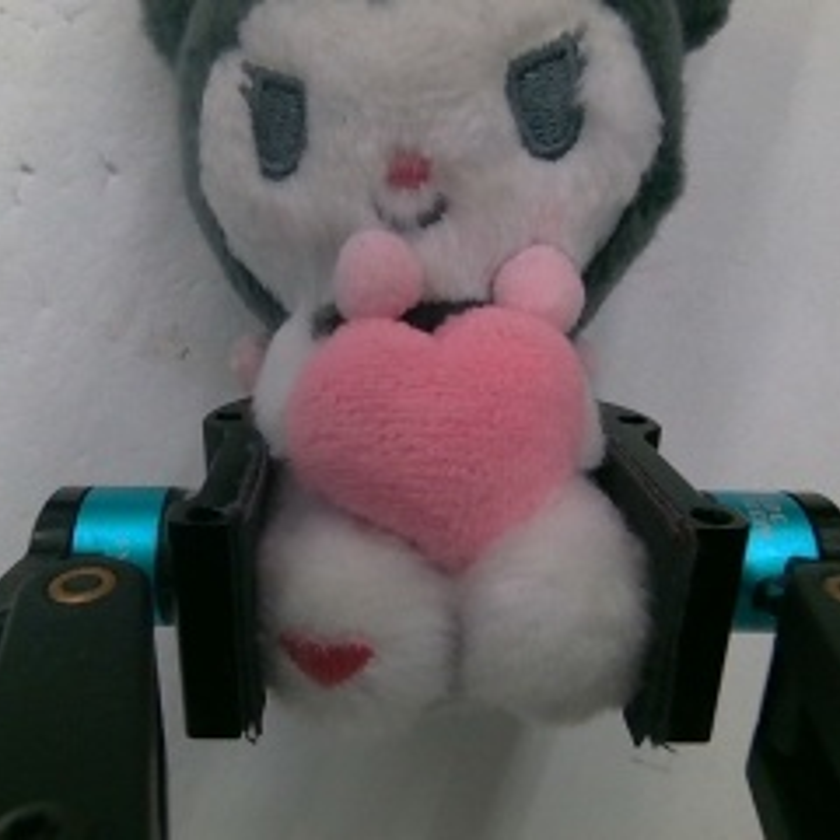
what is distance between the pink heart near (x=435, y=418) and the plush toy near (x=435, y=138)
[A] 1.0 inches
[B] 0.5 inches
A
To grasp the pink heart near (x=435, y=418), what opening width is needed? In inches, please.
0.9 inches
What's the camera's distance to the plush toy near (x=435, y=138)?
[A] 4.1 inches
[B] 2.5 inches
B
